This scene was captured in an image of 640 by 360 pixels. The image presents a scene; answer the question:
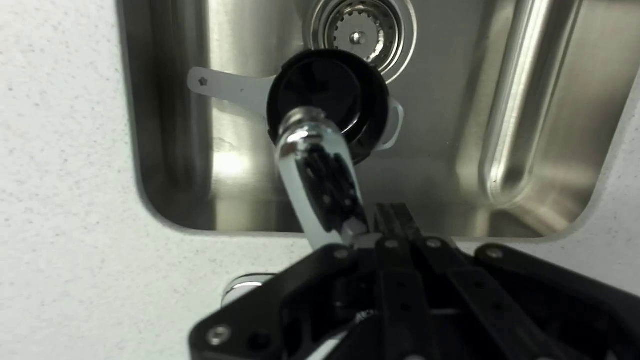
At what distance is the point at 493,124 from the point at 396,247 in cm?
36.4

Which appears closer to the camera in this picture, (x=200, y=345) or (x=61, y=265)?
(x=200, y=345)

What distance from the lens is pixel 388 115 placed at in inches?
13.66

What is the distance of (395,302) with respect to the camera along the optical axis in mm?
91

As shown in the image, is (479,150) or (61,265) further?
(479,150)

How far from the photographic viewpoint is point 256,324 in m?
0.090

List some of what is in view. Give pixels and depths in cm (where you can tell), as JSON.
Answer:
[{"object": "sink", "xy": [435, 190], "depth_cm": 46.2}, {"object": "faucet nozzle", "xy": [320, 174]}, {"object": "black pot", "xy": [320, 80], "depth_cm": 34.6}]

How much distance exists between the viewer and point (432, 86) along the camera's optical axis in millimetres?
424

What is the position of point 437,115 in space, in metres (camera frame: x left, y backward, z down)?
(-0.138, -0.436, -0.078)

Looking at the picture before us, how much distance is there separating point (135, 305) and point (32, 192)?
120mm

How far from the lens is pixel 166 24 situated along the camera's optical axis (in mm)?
332

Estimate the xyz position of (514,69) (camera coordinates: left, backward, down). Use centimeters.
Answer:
(-21.1, -40.2, -12.2)

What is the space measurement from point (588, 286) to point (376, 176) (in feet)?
1.169

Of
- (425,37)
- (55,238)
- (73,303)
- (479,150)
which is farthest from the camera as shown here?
(479,150)

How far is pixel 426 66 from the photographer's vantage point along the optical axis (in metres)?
0.416

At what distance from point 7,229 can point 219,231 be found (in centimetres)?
15.5

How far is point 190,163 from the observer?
0.396 meters

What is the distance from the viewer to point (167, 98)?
0.355 meters
